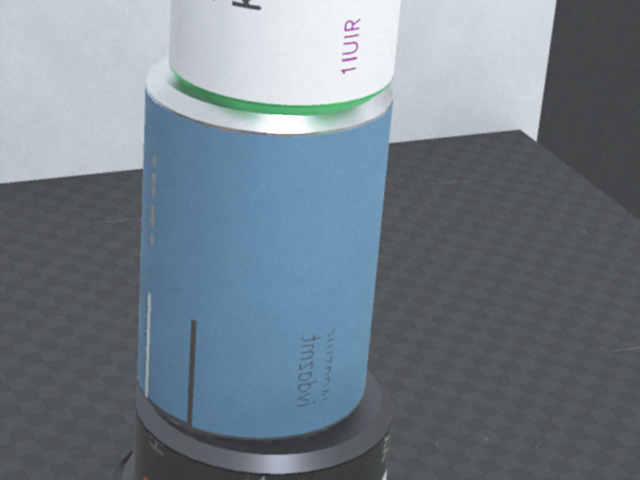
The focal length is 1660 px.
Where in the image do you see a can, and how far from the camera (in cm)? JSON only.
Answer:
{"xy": [257, 262], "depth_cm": 48.2}

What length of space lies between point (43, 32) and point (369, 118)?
37.2 centimetres

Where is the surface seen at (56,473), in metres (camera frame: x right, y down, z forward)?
(-0.097, 0.086, 0.615)

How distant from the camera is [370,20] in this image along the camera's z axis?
0.460 metres

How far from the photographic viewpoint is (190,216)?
483 millimetres

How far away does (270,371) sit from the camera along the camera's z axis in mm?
499

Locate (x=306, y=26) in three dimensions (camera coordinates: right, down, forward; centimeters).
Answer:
(-0.4, -5.8, 45.0)

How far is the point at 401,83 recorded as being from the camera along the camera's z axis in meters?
0.909

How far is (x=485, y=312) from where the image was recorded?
75.2cm

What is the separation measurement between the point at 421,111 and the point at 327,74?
1.534ft

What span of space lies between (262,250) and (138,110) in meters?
0.385

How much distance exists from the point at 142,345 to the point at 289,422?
5.3 cm

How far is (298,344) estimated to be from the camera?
0.497 metres

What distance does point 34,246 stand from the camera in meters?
0.779

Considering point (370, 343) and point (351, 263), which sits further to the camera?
point (370, 343)

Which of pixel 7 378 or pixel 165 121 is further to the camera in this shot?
pixel 7 378

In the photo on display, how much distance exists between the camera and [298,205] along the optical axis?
0.476 metres

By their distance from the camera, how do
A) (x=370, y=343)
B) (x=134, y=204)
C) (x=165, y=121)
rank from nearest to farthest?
(x=165, y=121) < (x=370, y=343) < (x=134, y=204)
